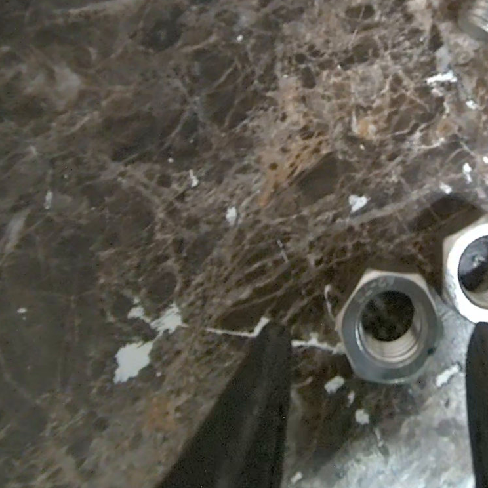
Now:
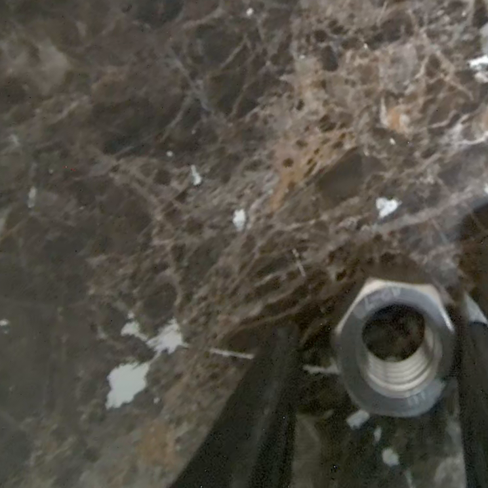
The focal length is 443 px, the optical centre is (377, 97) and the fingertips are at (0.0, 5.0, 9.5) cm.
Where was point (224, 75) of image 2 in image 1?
[218, 92]
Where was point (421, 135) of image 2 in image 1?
[386, 141]
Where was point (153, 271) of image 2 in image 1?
[155, 262]
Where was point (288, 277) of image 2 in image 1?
[273, 264]
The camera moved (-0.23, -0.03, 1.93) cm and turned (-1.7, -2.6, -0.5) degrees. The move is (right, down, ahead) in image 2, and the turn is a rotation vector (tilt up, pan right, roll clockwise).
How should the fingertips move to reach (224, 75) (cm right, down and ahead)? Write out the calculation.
In image 1: (218, 92)
Lens distortion: small
With the camera's turn undone = (218, 92) rotated by (1.7, 2.6, 0.5) degrees = (240, 78)
Parallax in x = 240 - 224 = 16 px
Pixels from centre = 240 - 377 = -137 px
Depth = (focal length · move right - pixels from centre · move ahead) / parallax = (443 · (-0.23) - (-137) · 1.93) / 16 = (-101.89 - (-264.41)) / 16 = 162.52 / 16 = 10.2 cm
Right of the camera = (x - centre x) · depth / focal length = (224 - 377) · 10.2 / 443 = -3.5 cm
Down from the camera = (y - centre y) · depth / focal length = (75 - 97) · 10.2 / 443 = -0.5 cm
From the fingertips = (right, down, depth) - fingertips = (-3.5, -0.5, 10.2) - (0.0, 5.0, 9.5) = (-3.5, -5.5, 0.7) cm
Between the fingers? no
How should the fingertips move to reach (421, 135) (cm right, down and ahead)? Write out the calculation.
In image 1: (386, 141)
Lens distortion: small
With the camera's turn undone = (386, 141) rotated by (1.7, 2.6, 0.5) degrees = (406, 128)
Parallax in x = 406 - 421 = -15 px
Pixels from centre = 406 - 377 = 29 px
Depth = (focal length · move right - pixels from centre · move ahead) / parallax = (443 · (-0.23) - 29 · 1.93) / (-15) = (-101.89 - 55.97) / (-15) = -157.86 / (-15) = 10.5 cm
Right of the camera = (x - centre x) · depth / focal length = (421 - 377) · 10.5 / 443 = 1.0 cm
Down from the camera = (y - centre y) · depth / focal length = (135 - 97) · 10.5 / 443 = 0.9 cm
From the fingertips = (right, down, depth) - fingertips = (1.0, 0.9, 10.5) - (0.0, 5.0, 9.5) = (1.0, -4.1, 1.0) cm
Between the fingers? no
